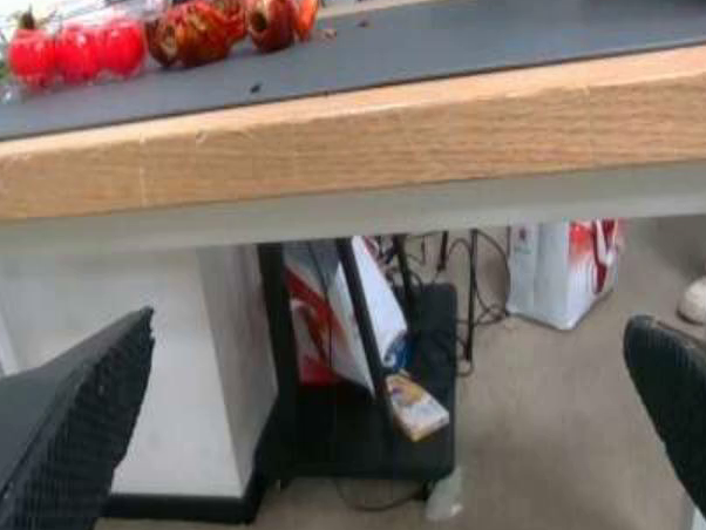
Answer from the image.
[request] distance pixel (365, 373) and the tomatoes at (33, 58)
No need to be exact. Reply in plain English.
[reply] roughly 103 cm
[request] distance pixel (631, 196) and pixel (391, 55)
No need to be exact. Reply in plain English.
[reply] roughly 13 cm
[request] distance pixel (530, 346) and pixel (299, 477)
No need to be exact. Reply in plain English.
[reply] roughly 71 cm
